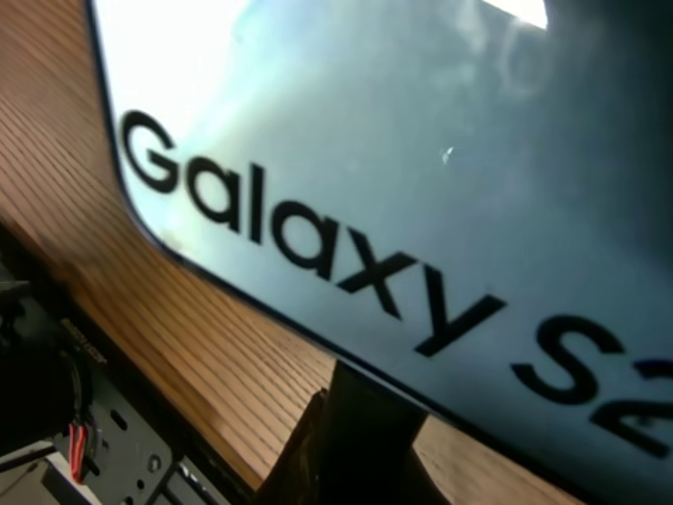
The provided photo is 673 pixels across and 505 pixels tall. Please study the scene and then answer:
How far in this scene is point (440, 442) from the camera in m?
0.234

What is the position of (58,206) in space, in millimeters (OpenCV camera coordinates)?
(-205, -34, 345)

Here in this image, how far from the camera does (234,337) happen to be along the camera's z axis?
28.4 centimetres

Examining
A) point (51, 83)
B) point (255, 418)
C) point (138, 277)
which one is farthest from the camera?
point (51, 83)

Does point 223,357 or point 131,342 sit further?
point 131,342

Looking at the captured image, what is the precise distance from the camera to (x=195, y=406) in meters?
0.298

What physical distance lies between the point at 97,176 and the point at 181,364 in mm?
145

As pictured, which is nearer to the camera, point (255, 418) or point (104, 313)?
point (255, 418)

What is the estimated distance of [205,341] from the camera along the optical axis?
29.4 cm

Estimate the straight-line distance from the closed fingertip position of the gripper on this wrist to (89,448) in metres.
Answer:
0.277

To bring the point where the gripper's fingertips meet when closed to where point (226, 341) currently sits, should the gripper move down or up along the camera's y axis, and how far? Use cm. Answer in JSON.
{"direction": "down", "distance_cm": 2.1}

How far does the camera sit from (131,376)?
12.03 inches

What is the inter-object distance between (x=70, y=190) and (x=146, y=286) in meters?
0.099

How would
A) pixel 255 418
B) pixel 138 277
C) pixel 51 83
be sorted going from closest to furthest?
pixel 255 418, pixel 138 277, pixel 51 83

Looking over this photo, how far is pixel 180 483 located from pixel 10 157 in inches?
11.01

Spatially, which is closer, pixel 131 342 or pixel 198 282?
pixel 198 282

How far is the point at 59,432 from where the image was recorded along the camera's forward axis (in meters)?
0.302

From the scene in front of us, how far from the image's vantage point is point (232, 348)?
285mm

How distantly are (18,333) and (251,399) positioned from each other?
0.173 meters

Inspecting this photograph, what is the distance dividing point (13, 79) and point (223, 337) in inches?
10.60

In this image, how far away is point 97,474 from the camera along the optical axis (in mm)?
299

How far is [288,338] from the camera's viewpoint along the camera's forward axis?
10.59 inches

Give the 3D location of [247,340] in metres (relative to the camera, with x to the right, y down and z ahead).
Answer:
(-0.054, 0.053, 0.280)

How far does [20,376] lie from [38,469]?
1744 millimetres

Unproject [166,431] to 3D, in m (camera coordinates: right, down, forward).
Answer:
(-0.104, 0.110, 0.284)

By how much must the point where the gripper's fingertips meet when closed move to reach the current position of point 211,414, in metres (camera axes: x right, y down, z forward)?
(-0.084, 0.069, 0.199)
